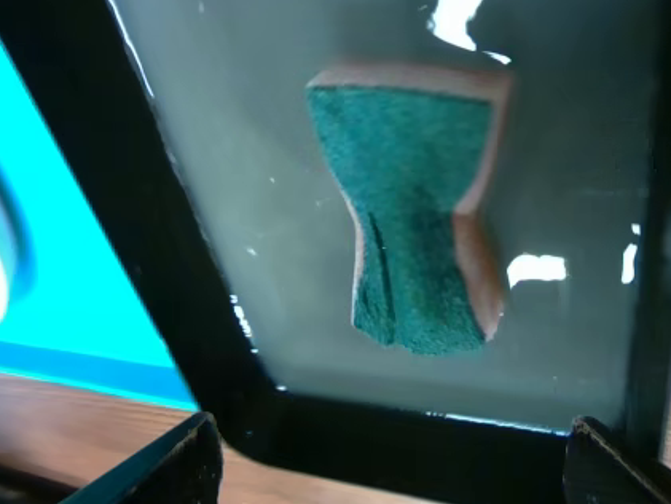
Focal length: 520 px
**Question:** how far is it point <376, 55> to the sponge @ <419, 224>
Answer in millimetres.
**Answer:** approx. 53 mm

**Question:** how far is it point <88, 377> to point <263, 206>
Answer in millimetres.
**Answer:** approx. 205 mm

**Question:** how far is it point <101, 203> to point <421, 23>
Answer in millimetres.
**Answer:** approx. 127 mm

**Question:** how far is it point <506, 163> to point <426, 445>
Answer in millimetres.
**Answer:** approx. 139 mm

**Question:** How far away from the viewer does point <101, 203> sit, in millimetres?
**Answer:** approx. 193 mm

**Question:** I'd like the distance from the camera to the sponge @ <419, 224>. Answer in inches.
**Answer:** approx. 6.1 in

